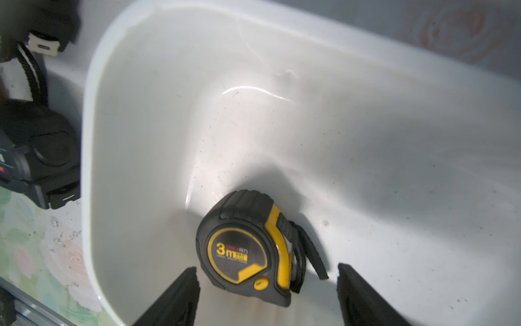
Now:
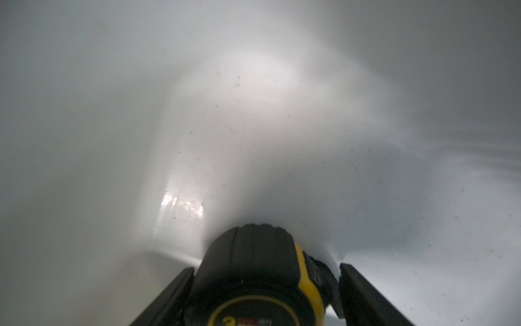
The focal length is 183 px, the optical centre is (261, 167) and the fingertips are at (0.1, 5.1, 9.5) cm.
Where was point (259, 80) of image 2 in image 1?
[250, 88]
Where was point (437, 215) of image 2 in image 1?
[410, 189]
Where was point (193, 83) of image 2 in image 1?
[209, 94]
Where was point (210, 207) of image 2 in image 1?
[224, 179]
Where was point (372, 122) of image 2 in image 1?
[337, 111]
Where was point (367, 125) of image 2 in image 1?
[333, 113]
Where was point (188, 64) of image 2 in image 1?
[203, 83]
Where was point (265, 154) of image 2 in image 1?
[258, 139]
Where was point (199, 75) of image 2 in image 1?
[212, 88]
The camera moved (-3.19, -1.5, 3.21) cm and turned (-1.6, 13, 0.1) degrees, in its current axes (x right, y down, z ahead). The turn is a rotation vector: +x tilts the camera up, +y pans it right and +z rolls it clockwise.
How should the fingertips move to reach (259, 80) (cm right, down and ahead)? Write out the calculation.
Match in image 1: (250, 88)
Lens distortion: small
With the camera's turn undone = (250, 88) rotated by (1.6, -13, -0.1) degrees = (206, 78)
Shift in x = 206 - 259 = -53 px
Pixels from centre = 206 - 261 = -55 px
Depth = (focal length * move right - pixels from centre * move ahead) / shift = (183 * (-3.19) - (-55) * 3.21) / (-53) = (-583.77 - (-176.55)) / (-53) = -407.22 / (-53) = 7.7 cm
Right of the camera ~ -0.1 cm
Down from the camera ~ -3.4 cm
From the fingertips = (right, down, depth) - fingertips = (-0.1, -3.4, 7.7) - (0.1, 5.1, 9.5) = (-0.2, -8.5, -1.8) cm
Would closing now pinch that exact spot? no
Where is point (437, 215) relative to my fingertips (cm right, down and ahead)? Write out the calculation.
Match in image 1: (410, 189)
Lens distortion: small
With the camera's turn undone = (410, 189) rotated by (1.6, -13, -0.1) degrees = (351, 181)
Shift in x = 351 - 437 = -86 px
Pixels from centre = 351 - 261 = 90 px
Depth = (focal length * move right - pixels from centre * move ahead) / shift = (183 * (-3.19) - 90 * 3.21) / (-86) = (-583.77 - 288.9) / (-86) = -872.67 / (-86) = 10.1 cm
Right of the camera ~ 9.8 cm
Down from the camera ~ 2.5 cm
From the fingertips = (right, down, depth) - fingertips = (9.8, 2.5, 10.1) - (0.1, 5.1, 9.5) = (9.7, -2.6, 0.6) cm
Would closing now pinch that exact spot? no
